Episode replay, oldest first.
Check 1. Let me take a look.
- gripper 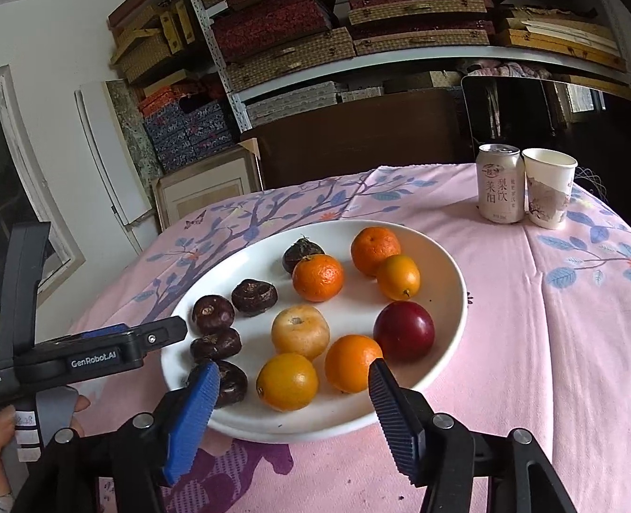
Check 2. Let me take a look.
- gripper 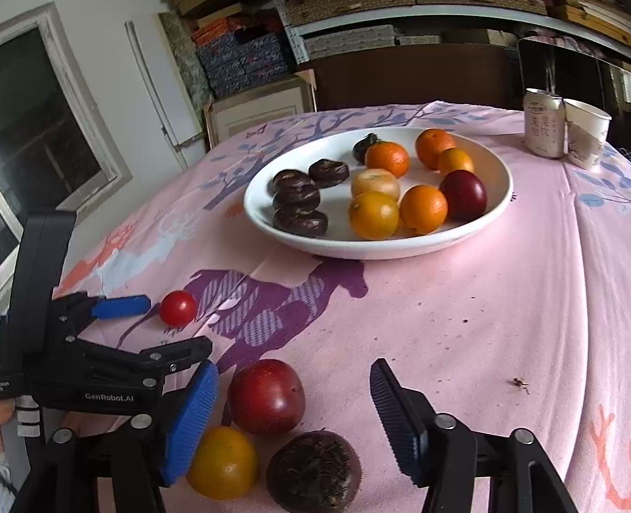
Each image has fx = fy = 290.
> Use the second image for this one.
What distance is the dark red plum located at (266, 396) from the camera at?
Around 11.4 cm.
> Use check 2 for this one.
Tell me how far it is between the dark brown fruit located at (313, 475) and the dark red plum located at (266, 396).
The distance is about 4.0 cm.
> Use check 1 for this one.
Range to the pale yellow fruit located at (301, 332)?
Around 18.9 cm.
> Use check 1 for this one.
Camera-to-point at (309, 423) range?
Depth: 15.3 cm.
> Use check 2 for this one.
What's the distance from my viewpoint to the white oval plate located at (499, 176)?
It's about 21.9 cm away.
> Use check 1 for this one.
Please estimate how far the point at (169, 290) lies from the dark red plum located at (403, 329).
I'd say 33.5 cm.
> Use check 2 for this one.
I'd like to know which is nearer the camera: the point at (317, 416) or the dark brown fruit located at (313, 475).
The dark brown fruit located at (313, 475), by the look of it.
